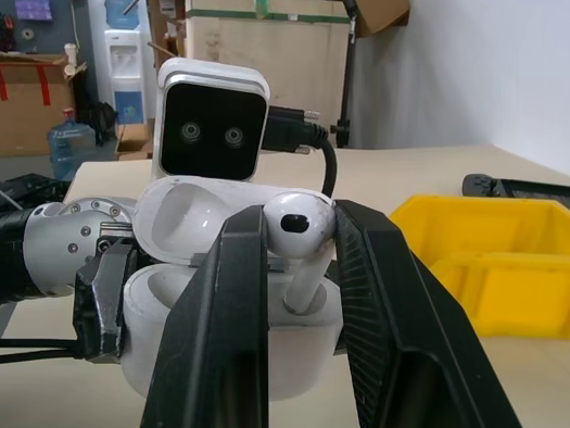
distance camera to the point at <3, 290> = 23.7 centimetres
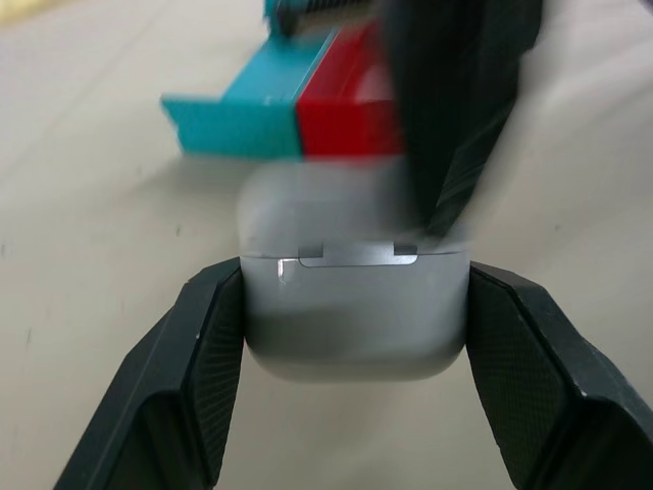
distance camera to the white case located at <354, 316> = 8.3 centimetres
